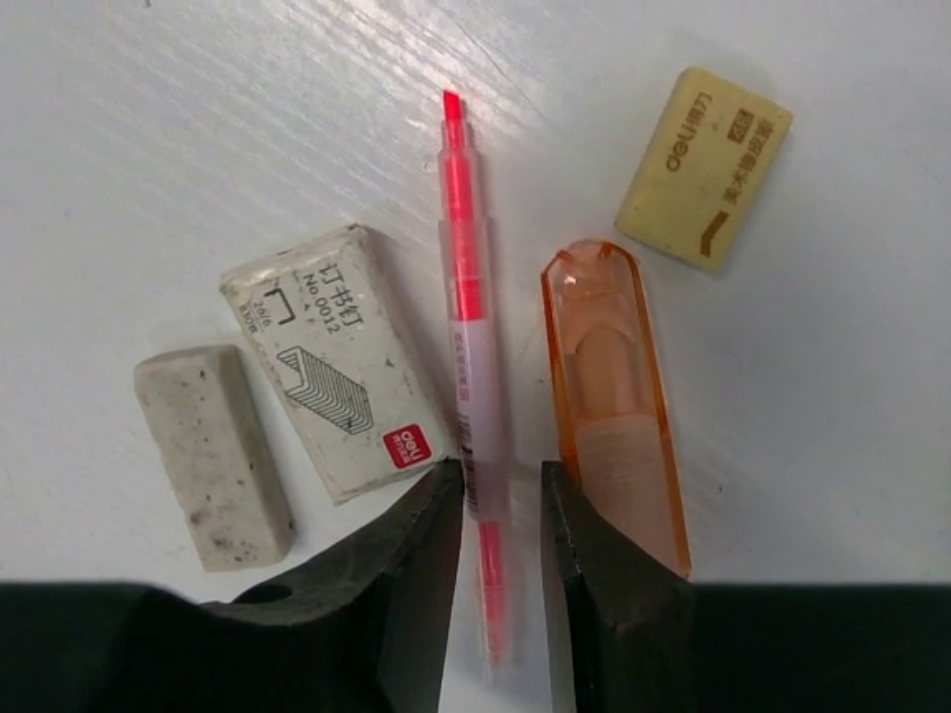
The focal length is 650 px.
**How far do I need to slide sideways to line up with the grey eraser at pixel (195, 396)? Use a full sentence.**
The off-center distance of the grey eraser at pixel (195, 396) from the gripper centerline is 67 millimetres left.

**How far does the TCP still need to travel forward to reach the level of the grey eraser at pixel (195, 396)? Use a full sentence.**
For the fingertips to be even with the grey eraser at pixel (195, 396), the arm must advance 9 millimetres.

